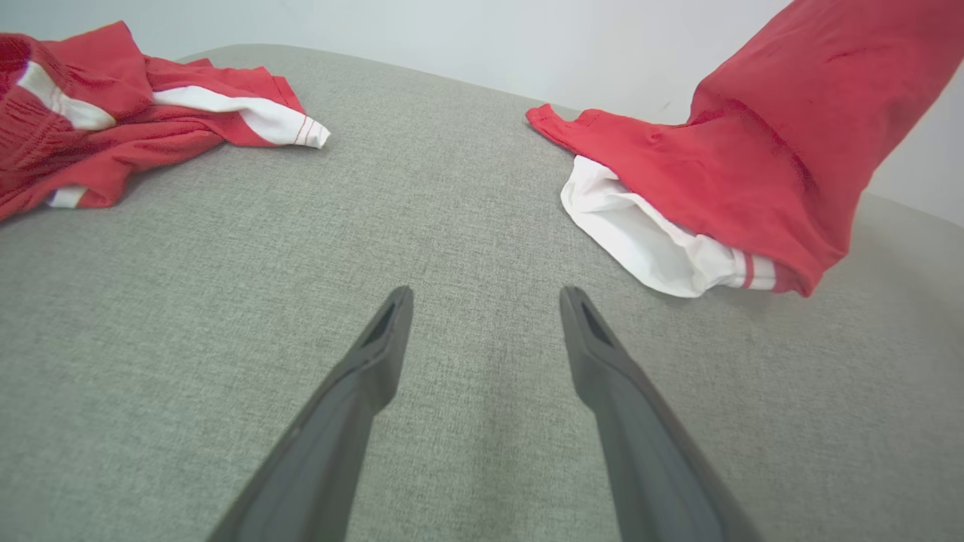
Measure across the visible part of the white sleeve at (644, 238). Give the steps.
True span ~ 11.3 cm
Endpoints: (562, 187), (720, 285)
Span in pixels = sqrt((720 - 562)**2 + (285 - 187)**2) = 186 px
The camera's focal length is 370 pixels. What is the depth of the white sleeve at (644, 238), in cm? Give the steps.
Depth = focal length * true span / span in pixels = 370 * 11.3 / 186 = 22.5 cm
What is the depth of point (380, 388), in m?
0.084
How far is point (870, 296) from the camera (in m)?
0.255
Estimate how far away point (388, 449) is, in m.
0.141
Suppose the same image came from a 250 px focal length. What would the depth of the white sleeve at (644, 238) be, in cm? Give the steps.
Depth = focal length * true span / span in pixels = 250 * 11.3 / 186 = 15.2 cm
